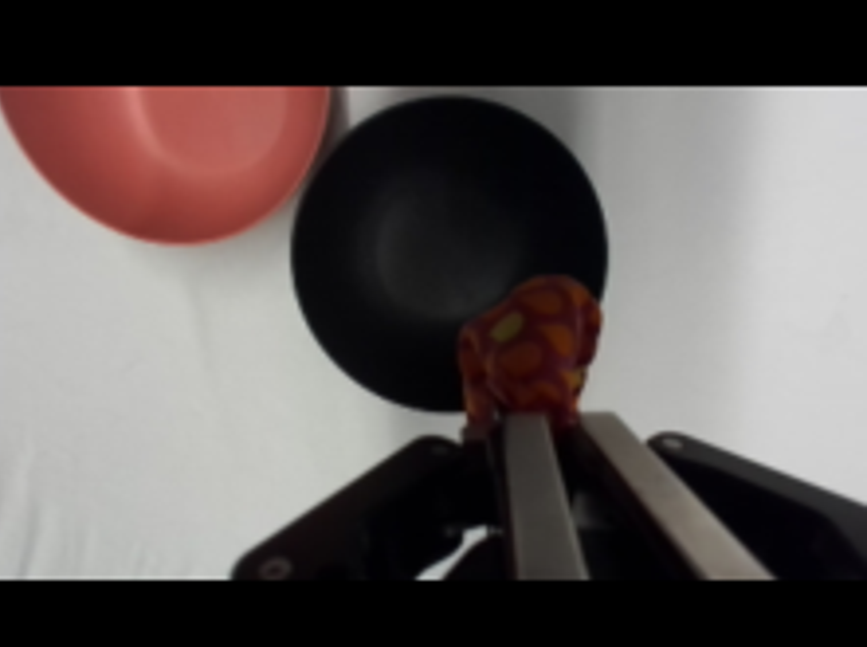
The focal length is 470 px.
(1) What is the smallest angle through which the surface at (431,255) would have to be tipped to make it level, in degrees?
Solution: 1
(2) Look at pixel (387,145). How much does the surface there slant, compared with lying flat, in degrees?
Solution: 66
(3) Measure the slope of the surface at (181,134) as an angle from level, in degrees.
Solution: 1
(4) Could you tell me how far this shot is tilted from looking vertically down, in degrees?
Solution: 14
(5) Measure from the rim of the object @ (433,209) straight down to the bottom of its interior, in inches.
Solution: 2.2
